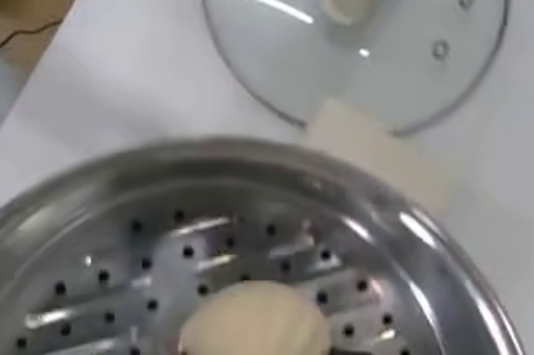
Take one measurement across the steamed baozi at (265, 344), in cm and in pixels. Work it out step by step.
Real size ≈ 6.8 cm
Edges: (179, 349), (330, 341)
Size in the image = √((330 - 179)² + (349 - 341)²) = 151 px
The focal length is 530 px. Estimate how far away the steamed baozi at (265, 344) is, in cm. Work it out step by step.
Depth = focal length × real size / size in the image = 530 × 6.8 / 151 = 23.9 cm
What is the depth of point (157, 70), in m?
0.443
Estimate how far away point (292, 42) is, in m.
0.458
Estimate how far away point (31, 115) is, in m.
0.426
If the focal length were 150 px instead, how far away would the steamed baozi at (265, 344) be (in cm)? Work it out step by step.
Depth = focal length × real size / size in the image = 150 × 6.8 / 151 = 6.8 cm
